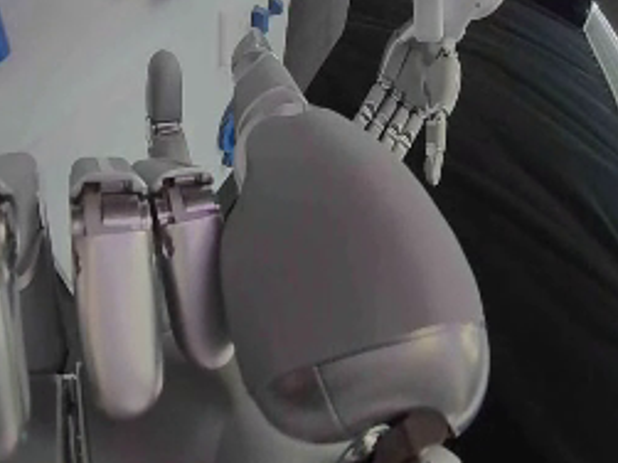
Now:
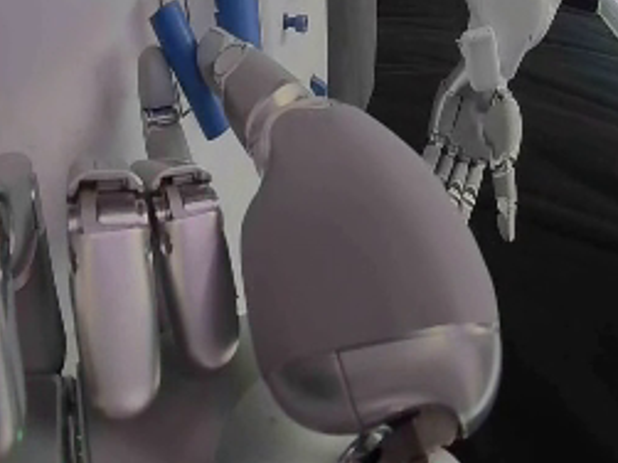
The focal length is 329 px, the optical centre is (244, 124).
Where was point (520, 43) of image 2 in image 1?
[467, 8]
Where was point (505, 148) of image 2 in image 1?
[440, 100]
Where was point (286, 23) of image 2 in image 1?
out of view
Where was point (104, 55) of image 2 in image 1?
out of view
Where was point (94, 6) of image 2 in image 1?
out of view
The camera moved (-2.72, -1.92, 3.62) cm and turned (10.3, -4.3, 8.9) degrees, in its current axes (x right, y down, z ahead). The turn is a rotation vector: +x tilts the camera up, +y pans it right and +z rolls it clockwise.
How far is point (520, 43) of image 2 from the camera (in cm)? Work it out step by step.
Match in image 1: (467, 8)
Lens distortion: too large to triangulate
Estimated depth ≈ 25.3 cm
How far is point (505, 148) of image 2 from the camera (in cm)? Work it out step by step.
Match in image 1: (440, 100)
Lens distortion: too large to triangulate
Estimated depth ≈ 28.8 cm
